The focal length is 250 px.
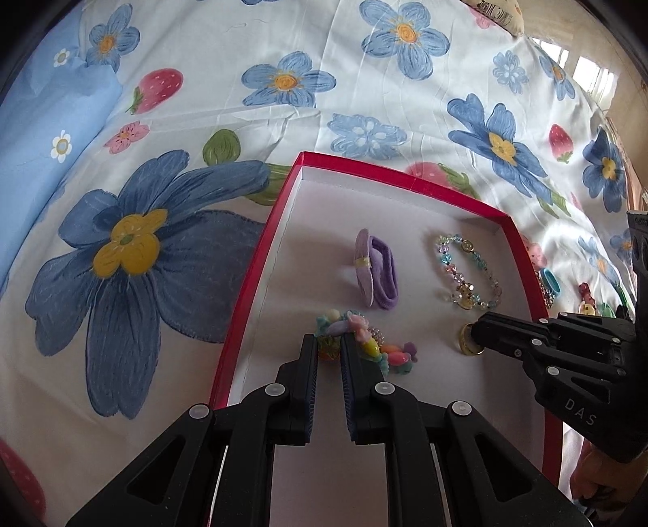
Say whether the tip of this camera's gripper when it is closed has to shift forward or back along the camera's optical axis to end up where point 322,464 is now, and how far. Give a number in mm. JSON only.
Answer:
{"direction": "back", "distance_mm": 33}

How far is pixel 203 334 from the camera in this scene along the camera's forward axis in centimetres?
12.7

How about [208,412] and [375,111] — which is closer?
[208,412]

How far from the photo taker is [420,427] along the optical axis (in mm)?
59

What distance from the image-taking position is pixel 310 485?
0.091 metres

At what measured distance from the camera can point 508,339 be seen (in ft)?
0.385

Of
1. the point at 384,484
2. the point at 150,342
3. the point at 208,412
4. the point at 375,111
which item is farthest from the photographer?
the point at 375,111

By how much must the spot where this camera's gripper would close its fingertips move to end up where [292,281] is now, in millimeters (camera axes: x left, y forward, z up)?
(21, 19, 32)

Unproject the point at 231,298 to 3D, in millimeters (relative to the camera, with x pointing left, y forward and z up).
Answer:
(57, 140, -12)

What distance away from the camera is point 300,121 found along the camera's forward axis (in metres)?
0.281

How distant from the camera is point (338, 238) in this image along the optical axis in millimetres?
173

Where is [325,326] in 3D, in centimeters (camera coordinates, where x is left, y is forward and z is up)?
(0.1, 12.6, -2.5)

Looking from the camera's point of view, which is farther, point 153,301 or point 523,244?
point 523,244

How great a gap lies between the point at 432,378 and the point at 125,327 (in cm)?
20.5

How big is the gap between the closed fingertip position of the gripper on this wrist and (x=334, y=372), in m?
0.016

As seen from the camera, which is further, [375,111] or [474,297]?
[375,111]

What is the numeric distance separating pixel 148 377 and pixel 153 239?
108 millimetres

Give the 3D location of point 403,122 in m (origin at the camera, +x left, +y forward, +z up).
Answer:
(-0.118, 0.327, 0.245)

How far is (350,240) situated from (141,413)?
182 mm

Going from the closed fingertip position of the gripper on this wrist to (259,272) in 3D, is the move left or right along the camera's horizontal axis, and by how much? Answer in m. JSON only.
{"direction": "left", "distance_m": 0.036}

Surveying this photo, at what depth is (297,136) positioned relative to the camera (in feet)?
0.897

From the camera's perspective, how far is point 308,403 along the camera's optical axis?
0.074m

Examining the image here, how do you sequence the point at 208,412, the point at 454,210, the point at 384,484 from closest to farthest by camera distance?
the point at 208,412 < the point at 384,484 < the point at 454,210

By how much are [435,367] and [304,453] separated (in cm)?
8.9

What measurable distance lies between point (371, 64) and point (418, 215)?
1.024ft

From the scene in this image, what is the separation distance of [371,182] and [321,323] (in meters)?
0.130

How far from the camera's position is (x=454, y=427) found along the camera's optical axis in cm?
5.5
